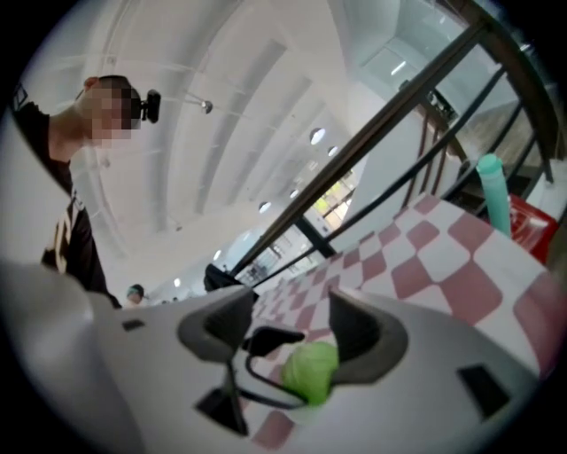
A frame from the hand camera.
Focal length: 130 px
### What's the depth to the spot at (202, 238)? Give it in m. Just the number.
4.78

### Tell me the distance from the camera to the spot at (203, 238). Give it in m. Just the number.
4.81

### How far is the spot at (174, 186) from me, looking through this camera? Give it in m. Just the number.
2.97

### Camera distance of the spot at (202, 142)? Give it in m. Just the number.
2.74

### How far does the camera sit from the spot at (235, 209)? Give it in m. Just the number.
6.19

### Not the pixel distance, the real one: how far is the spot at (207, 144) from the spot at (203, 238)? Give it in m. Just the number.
3.50

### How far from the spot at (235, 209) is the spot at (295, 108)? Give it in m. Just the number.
4.92

